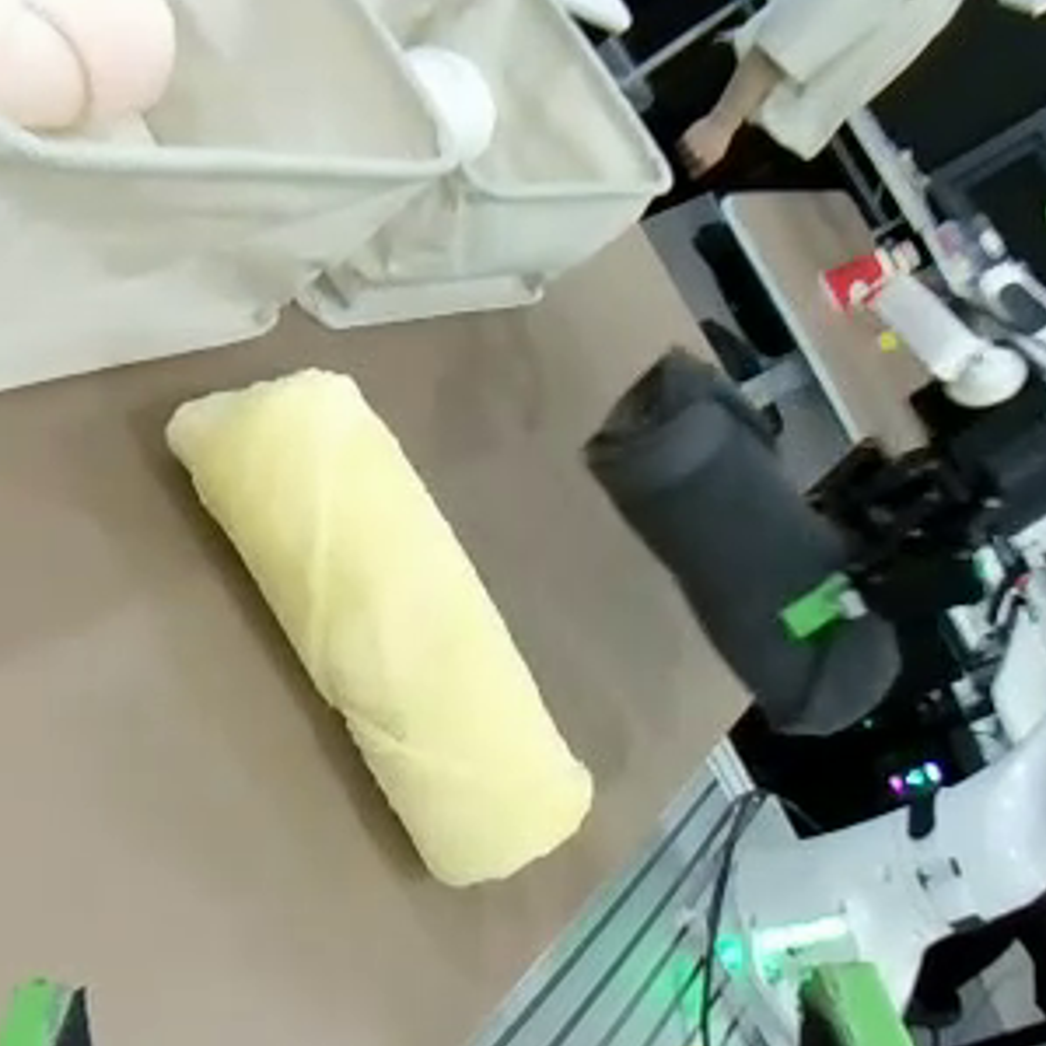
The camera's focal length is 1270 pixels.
How wide does the yellow towel measure?
about 0.08 meters
How long is the yellow towel at its longest point?
about 0.21 meters
